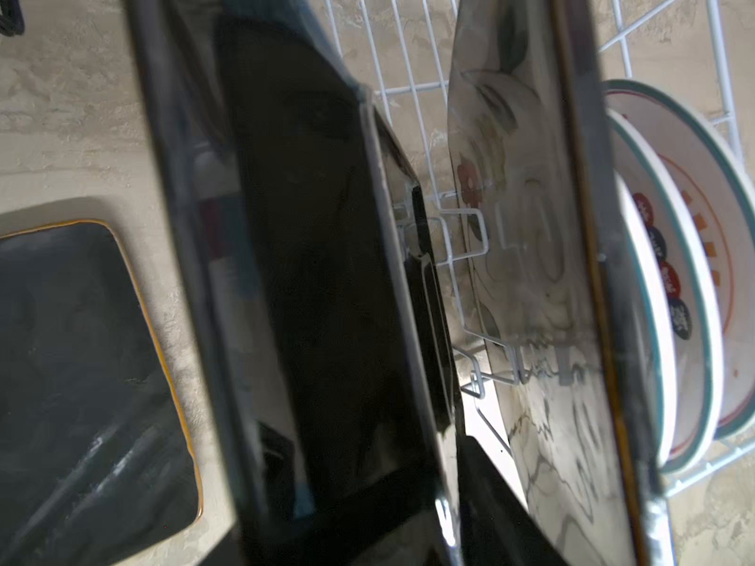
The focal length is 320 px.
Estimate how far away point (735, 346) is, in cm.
11.3
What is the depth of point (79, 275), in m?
0.203
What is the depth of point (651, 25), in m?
0.335
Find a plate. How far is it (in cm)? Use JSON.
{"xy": [673, 237], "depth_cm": 10.1}
